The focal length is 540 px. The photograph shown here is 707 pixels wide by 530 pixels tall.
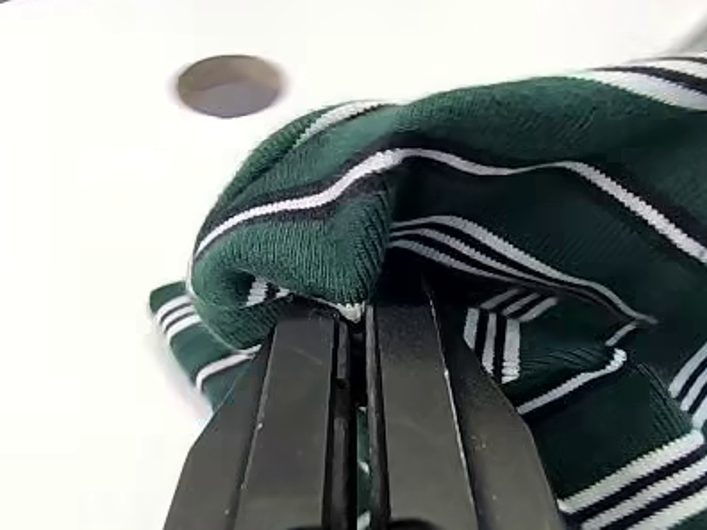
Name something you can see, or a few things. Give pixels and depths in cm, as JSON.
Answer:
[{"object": "cap", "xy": [227, 84], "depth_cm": 27.9}, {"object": "t-shirt", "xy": [573, 197], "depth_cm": 8.5}]

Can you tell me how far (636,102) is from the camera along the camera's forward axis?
0.076m

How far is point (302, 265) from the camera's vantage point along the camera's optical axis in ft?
0.263

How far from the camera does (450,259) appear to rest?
9.2 centimetres

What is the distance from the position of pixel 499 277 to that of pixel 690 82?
3.8 cm

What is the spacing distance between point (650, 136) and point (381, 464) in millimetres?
60

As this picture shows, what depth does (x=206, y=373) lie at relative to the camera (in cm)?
15.9

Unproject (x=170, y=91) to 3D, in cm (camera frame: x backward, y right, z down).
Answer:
(-27.2, -9.4, -8.9)

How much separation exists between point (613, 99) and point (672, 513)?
0.237ft

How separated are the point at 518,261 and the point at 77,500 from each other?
0.436 ft

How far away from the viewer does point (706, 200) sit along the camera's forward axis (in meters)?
0.088

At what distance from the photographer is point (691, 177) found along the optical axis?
0.086m

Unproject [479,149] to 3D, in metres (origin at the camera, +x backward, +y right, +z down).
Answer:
(-0.080, 0.018, -0.017)

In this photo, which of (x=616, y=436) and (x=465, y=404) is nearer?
(x=465, y=404)

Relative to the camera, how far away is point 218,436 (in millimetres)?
61

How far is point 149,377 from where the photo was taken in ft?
0.548

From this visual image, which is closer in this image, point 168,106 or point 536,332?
point 536,332

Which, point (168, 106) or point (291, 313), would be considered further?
point (168, 106)
